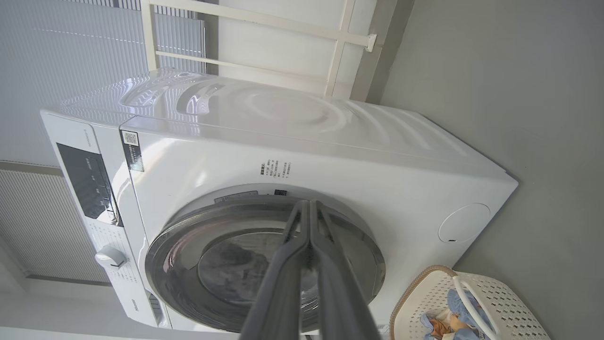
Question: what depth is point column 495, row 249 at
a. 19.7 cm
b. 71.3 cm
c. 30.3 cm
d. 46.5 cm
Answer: d. 46.5 cm

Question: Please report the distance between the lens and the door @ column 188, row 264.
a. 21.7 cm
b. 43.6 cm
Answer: b. 43.6 cm

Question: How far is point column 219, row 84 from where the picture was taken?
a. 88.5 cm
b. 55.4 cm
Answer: b. 55.4 cm

